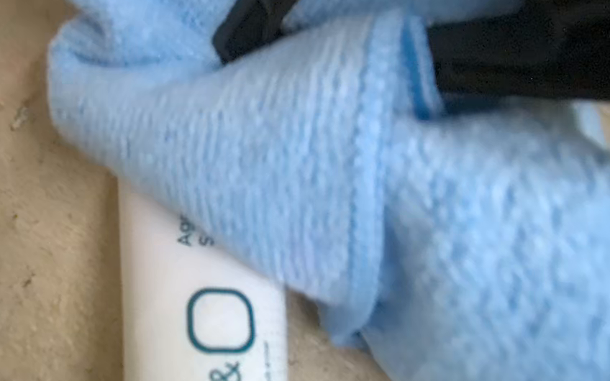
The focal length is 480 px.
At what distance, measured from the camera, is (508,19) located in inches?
3.88

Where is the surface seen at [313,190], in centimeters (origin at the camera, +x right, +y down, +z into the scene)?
(0.1, 0.0, 8.2)

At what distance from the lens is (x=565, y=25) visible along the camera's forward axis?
0.086m

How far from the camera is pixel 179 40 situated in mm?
102

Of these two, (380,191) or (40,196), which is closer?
(380,191)

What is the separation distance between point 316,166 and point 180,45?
4.3cm

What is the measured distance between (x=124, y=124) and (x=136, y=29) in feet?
0.064

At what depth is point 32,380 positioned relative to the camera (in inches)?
3.76

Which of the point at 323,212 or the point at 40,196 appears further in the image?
the point at 40,196

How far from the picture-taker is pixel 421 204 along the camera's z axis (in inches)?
3.32

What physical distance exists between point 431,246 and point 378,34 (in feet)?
0.111

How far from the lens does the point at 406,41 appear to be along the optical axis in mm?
93

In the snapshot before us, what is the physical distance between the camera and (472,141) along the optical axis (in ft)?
0.286

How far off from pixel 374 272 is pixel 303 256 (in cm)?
1.2

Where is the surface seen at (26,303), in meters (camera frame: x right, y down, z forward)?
(-0.064, 0.024, 0.101)

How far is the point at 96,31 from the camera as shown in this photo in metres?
0.097

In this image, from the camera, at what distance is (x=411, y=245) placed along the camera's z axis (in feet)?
0.283

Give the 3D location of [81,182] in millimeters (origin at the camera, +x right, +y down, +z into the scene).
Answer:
(-56, -2, 114)

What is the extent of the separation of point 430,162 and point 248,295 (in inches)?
1.46
